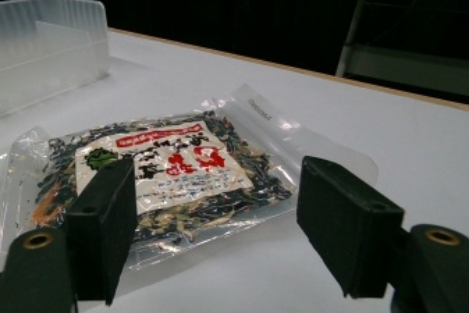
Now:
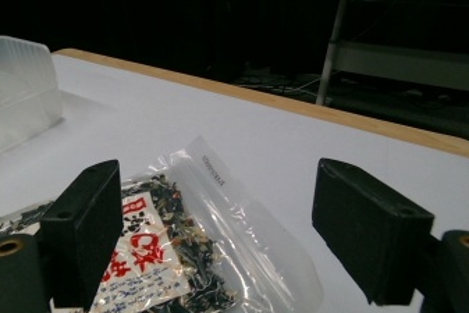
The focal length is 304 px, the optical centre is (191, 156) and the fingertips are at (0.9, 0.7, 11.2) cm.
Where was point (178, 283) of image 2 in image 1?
[242, 179]
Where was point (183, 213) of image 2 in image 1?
[236, 137]
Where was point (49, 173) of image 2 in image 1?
[103, 111]
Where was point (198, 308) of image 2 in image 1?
[261, 195]
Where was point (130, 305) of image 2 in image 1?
[201, 191]
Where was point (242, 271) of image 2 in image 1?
[295, 174]
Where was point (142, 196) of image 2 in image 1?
[198, 123]
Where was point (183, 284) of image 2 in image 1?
[246, 180]
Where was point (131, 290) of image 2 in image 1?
[200, 182]
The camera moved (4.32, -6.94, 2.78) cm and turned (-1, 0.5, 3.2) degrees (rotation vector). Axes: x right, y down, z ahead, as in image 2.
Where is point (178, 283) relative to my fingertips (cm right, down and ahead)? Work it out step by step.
In image 1: (242, 179)
Lens distortion: small
Without the rotation = (242, 179) rotated by (1, -0.5, -3.2) degrees = (240, 171)
Shift in y = 171 − 283 = -112 px
Pixels from centre = 171 − 156 = 15 px
Depth = (focal length × move down − pixels from centre × move ahead) ÷ shift = (304 × (-6.94) − 15 × 2.78) ÷ (-112) = (-2109.76 − 41.7) ÷ (-112) = -2151.46 ÷ (-112) = 19.2 cm
Right of the camera = (x − centre x) × depth ÷ focal length = (178 − 191) × 19.2 ÷ 304 = -0.8 cm
Down from the camera = (y − centre y) × depth ÷ focal length = (283 − 156) × 19.2 ÷ 304 = 8.0 cm
From the fingertips = (right, down, depth) − fingertips = (-0.8, 8.0, 19.2) − (0.9, 0.7, 11.2) = (-1.7, 7.3, 8.0) cm
Between the fingers? no
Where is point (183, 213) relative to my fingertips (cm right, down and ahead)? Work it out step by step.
In image 1: (236, 137)
Lens distortion: small
Without the rotation = (236, 137) rotated by (1, -0.5, -3.2) degrees = (232, 129)
Shift in y = 129 − 213 = -84 px
Pixels from centre = 129 − 156 = -27 px
Depth = (focal length × move down − pixels from centre × move ahead) ÷ shift = (304 × (-6.94) − (-27) × 2.78) ÷ (-84) = (-2109.76 − (-75.06)) ÷ (-84) = -2034.7 ÷ (-84) = 24.2 cm
Right of the camera = (x − centre x) × depth ÷ focal length = (183 − 191) × 24.2 ÷ 304 = -0.6 cm
Down from the camera = (y − centre y) × depth ÷ focal length = (213 − 156) × 24.2 ÷ 304 = 4.5 cm
From the fingertips = (right, down, depth) − fingertips = (-0.6, 4.5, 24.2) − (0.9, 0.7, 11.2) = (-1.5, 3.8, 13.0) cm
Between the fingers? no
